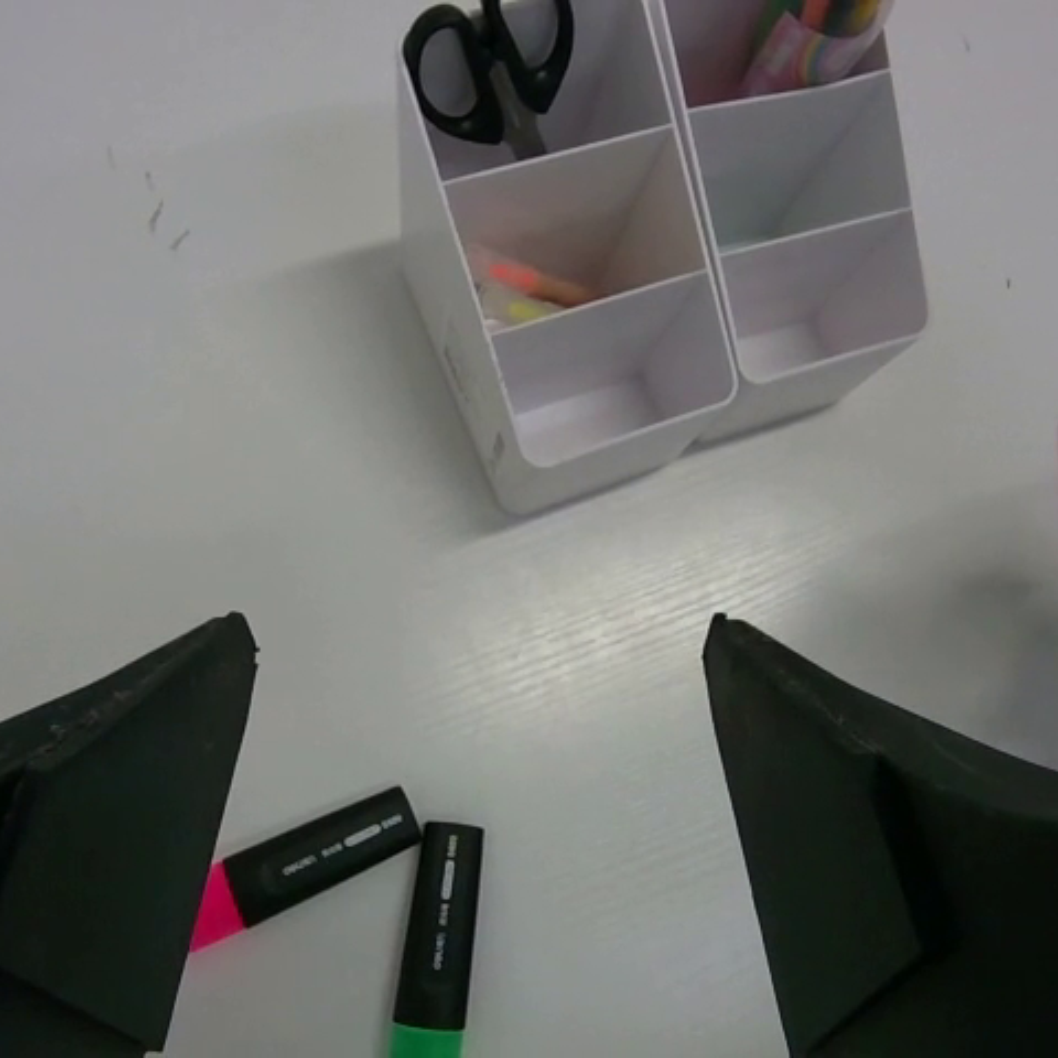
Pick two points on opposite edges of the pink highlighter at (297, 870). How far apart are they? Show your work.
Real size ≈ 2.6 cm
Edge pixels: (280, 834), (310, 898)
Size in pixels = √((310 − 280)² + (898 − 834)²) = 71 px
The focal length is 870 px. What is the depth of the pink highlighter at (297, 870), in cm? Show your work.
Distance = focal length × real size / size in pixels = 870 × 2.6 / 71 = 31.9 cm
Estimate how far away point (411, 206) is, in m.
0.349
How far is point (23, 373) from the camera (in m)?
0.379
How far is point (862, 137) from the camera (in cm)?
36.7
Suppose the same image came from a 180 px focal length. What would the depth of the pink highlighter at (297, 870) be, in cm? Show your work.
Distance = focal length × real size / size in pixels = 180 × 2.6 / 71 = 6.6 cm
